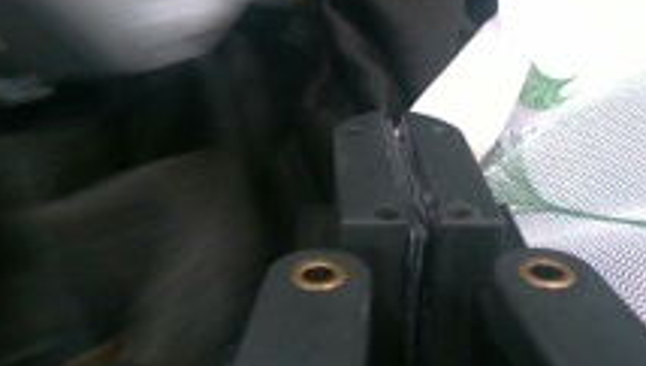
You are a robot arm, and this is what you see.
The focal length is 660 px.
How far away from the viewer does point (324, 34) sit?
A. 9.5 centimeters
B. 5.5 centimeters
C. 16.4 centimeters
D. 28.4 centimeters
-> C. 16.4 centimeters
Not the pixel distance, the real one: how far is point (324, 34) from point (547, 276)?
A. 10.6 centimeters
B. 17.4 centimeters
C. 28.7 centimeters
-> A. 10.6 centimeters
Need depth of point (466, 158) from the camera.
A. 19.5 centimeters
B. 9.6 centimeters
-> B. 9.6 centimeters
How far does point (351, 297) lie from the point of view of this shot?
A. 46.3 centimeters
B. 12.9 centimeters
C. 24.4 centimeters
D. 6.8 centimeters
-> D. 6.8 centimeters
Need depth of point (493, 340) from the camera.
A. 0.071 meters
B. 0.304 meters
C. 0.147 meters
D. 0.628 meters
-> A. 0.071 meters
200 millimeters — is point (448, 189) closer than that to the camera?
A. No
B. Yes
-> B. Yes
